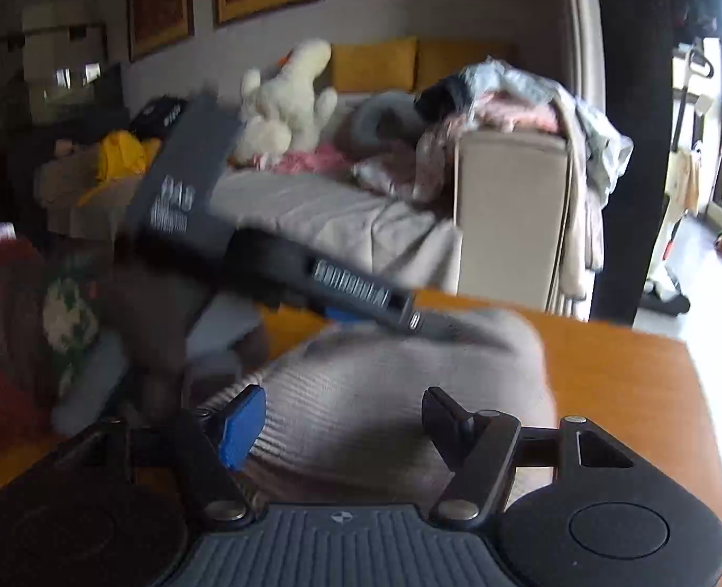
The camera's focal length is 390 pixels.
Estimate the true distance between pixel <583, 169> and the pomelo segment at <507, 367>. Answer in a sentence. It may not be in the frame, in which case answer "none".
none
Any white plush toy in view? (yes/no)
Yes.
